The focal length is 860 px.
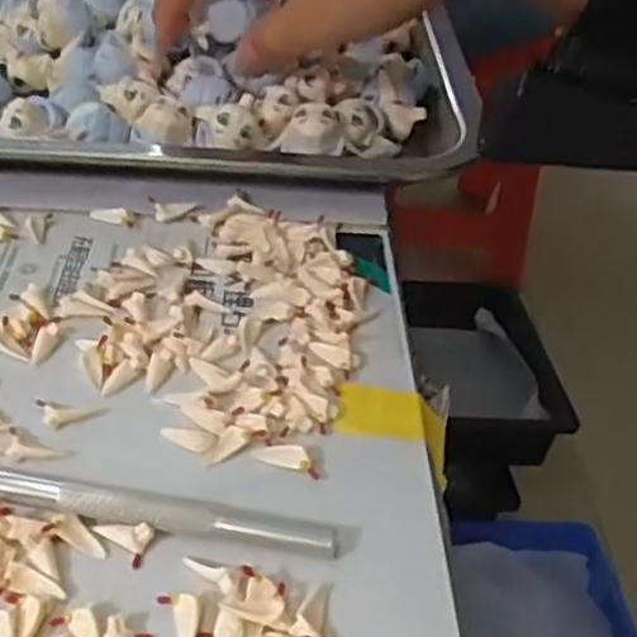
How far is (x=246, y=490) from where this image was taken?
0.23 meters

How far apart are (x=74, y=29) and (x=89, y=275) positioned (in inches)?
5.86

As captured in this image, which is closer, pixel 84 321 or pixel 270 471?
pixel 270 471

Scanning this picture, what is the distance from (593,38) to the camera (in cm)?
30.4

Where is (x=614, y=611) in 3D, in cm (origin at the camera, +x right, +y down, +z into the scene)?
(34.4, 34.6, 106.0)

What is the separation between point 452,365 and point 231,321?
99.4 cm

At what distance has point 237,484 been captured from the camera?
228mm

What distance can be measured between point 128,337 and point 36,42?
7.86 inches

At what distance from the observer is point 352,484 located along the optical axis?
23.4 cm

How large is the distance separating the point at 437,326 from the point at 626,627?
0.48 m

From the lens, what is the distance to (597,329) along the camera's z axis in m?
1.59

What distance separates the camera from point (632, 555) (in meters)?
1.60

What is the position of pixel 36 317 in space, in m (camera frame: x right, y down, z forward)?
(-0.092, 0.000, 0.269)

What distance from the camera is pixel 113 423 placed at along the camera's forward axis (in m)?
0.24

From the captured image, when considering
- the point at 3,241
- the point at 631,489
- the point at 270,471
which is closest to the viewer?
the point at 270,471

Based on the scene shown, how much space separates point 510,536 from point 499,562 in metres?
0.04

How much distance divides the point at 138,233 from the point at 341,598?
16.3cm

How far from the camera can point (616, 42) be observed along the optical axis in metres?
0.30

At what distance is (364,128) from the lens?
1.156ft

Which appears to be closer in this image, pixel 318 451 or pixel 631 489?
pixel 318 451

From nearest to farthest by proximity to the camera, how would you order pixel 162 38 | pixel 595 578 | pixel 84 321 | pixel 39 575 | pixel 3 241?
1. pixel 39 575
2. pixel 84 321
3. pixel 3 241
4. pixel 162 38
5. pixel 595 578

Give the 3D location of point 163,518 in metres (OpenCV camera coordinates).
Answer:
(-0.039, 0.050, 0.211)

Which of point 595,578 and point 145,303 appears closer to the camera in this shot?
point 145,303
